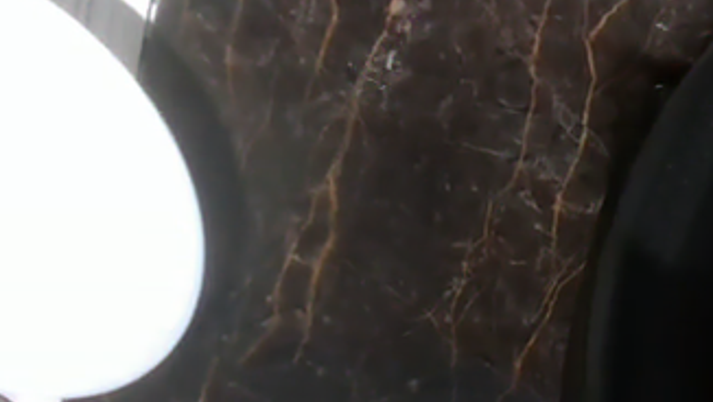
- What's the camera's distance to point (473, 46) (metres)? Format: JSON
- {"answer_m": 0.385}
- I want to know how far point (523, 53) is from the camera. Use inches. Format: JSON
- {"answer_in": 14.9}
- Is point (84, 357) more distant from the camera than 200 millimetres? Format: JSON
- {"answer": true}
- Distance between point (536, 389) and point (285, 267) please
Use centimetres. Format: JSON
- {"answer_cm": 12.7}
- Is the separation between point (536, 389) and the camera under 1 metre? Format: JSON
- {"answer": true}
